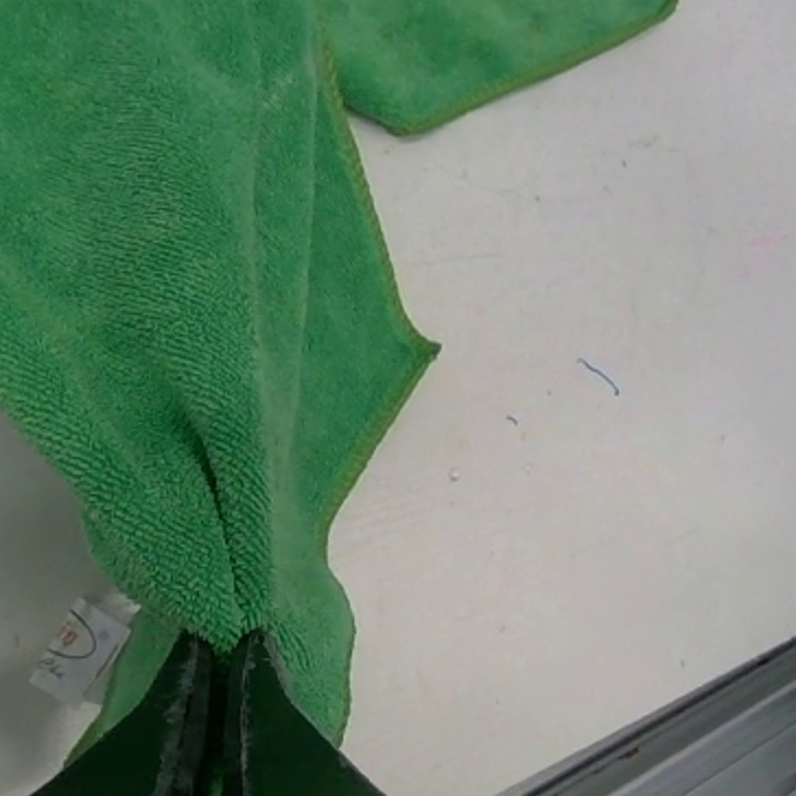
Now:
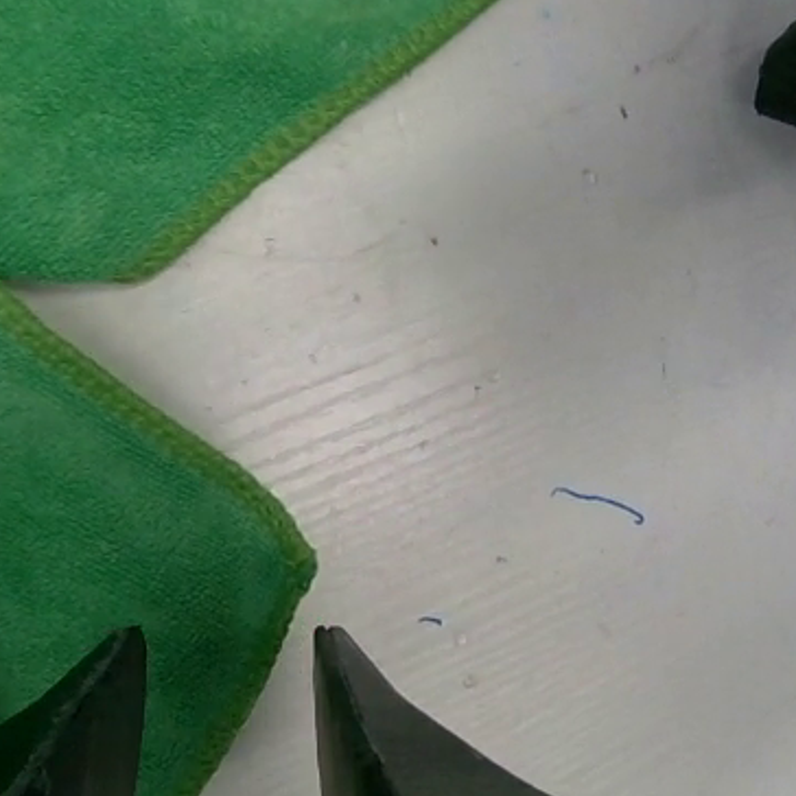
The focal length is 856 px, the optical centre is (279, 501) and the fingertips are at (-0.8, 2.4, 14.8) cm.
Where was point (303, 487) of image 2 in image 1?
[461, 316]
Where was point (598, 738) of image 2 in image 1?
[584, 524]
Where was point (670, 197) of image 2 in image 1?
[642, 214]
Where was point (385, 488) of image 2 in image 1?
[499, 331]
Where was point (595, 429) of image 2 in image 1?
[600, 331]
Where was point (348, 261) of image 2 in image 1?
[498, 194]
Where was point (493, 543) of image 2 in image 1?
[546, 382]
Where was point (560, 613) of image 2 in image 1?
[574, 438]
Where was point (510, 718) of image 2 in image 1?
[543, 497]
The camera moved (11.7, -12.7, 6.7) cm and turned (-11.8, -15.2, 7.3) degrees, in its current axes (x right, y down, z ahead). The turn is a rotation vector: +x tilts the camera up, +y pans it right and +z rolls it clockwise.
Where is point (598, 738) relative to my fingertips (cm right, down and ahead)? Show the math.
Match in image 1: (584, 524)
Lens distortion: small
With the camera's turn undone = (584, 524) rotated by (11.8, 15.2, -7.3) degrees = (874, 273)
Shift in y = 273 - 738 = -465 px
Pixels from centre = 273 - 501 = -228 px
Depth = (focal length * move down - pixels from centre * move ahead) / shift = (856 * (-12.7) - (-228) * 6.7) / (-465) = (-10871.2 - (-1527.6)) / (-465) = -9343.6 / (-465) = 20.1 cm
Right of the camera = (x - centre x) * depth / focal length = (598 - 279) * 20.1 / 856 = 7.5 cm
Down from the camera = (y - centre y) * depth / focal length = (738 - 501) * 20.1 / 856 = 5.6 cm
From the fingertips = (right, down, depth) - fingertips = (7.5, 5.6, 20.1) - (-0.8, 2.4, 14.8) = (8.3, 3.2, 5.3) cm
Between the fingers? no
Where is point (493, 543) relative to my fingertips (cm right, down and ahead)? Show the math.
Match in image 1: (546, 382)
Lens distortion: small
With the camera's turn undone = (546, 382) rotated by (11.8, 15.2, -7.3) degrees = (817, 107)
Shift in y = 107 - 543 = -436 px
Pixels from centre = 107 - 501 = -394 px
Depth = (focal length * move down - pixels from centre * move ahead) / shift = (856 * (-12.7) - (-394) * 6.7) / (-436) = (-10871.2 - (-2639.8)) / (-436) = -8231.4 / (-436) = 18.9 cm
Right of the camera = (x - centre x) * depth / focal length = (493 - 279) * 18.9 / 856 = 4.7 cm
Down from the camera = (y - centre y) * depth / focal length = (543 - 501) * 18.9 / 856 = 0.9 cm
From the fingertips = (right, down, depth) - fingertips = (4.7, 0.9, 18.9) - (-0.8, 2.4, 14.8) = (5.5, -1.5, 4.1) cm
Between the fingers? no
